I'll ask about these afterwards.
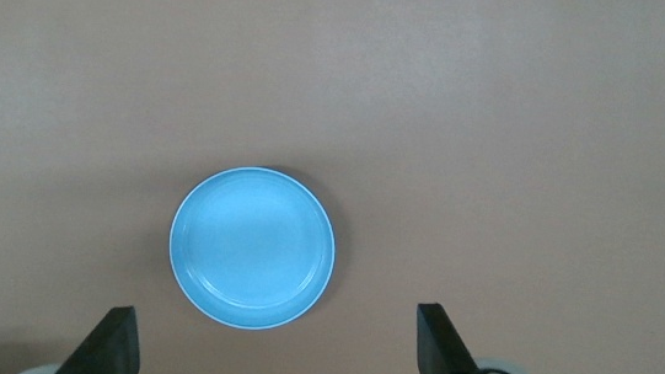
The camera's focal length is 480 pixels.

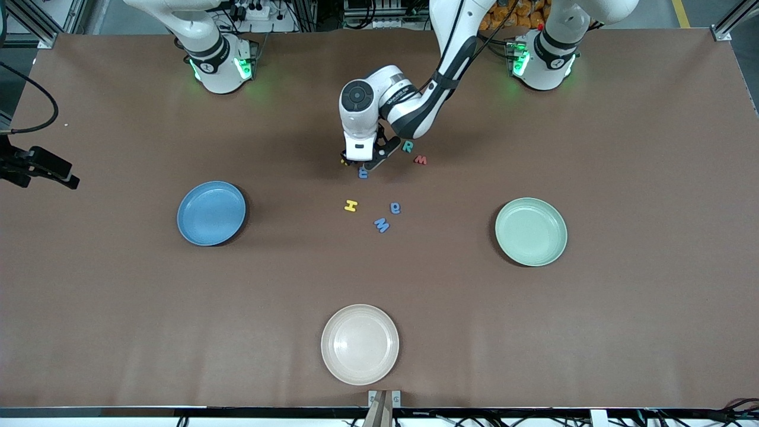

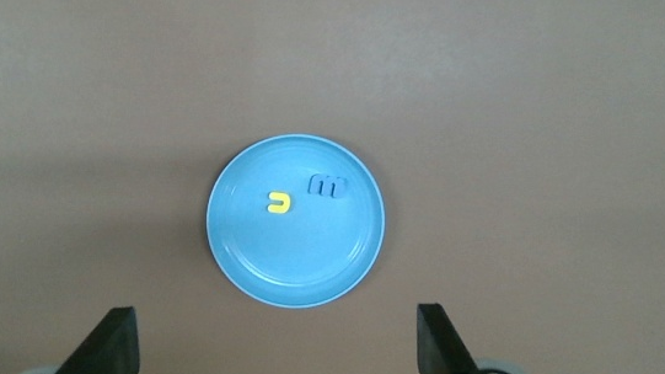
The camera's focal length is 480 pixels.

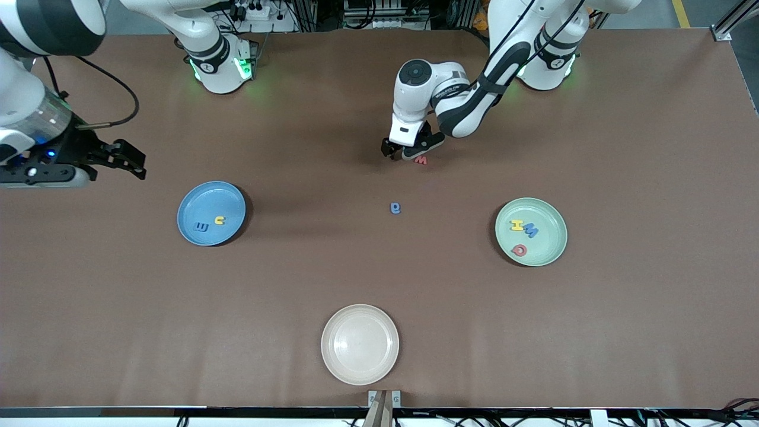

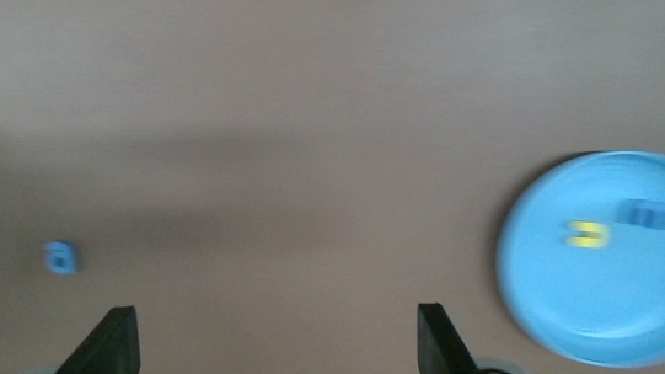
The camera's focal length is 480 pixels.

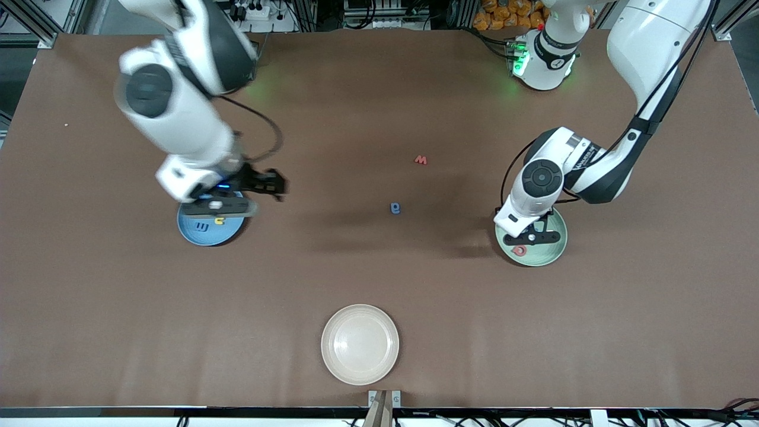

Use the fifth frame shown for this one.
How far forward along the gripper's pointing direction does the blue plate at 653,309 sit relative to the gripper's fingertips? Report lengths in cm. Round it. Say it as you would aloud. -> twenty-six centimetres
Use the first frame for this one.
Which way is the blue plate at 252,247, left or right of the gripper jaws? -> left
